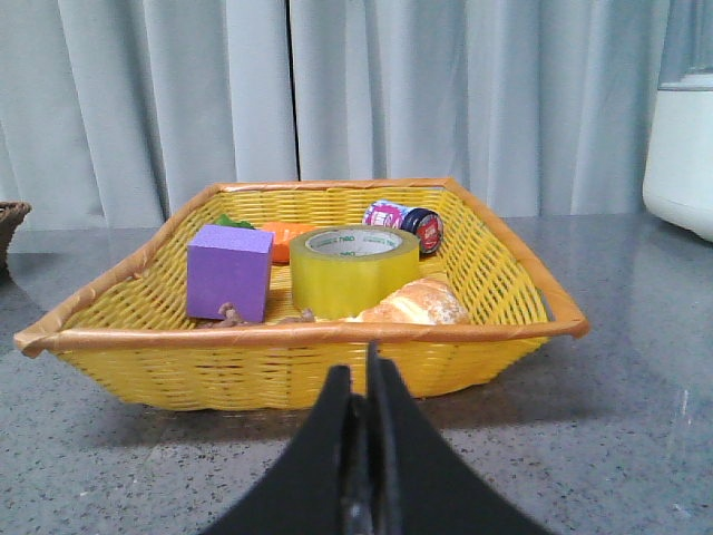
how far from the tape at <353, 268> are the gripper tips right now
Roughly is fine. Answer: Close to 30 cm.
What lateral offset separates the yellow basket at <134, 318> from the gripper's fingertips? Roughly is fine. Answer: Just about 15 cm left.
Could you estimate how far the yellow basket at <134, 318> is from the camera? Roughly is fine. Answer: Estimated at 37 cm.
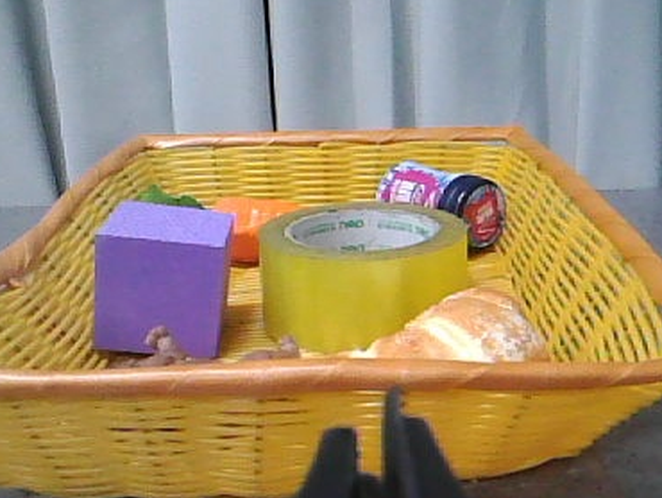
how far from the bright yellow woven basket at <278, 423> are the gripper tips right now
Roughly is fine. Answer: Close to 17 cm.
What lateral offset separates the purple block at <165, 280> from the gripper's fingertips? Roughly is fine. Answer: Just about 10 cm left.
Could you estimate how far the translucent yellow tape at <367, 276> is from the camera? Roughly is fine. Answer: Estimated at 41 cm.
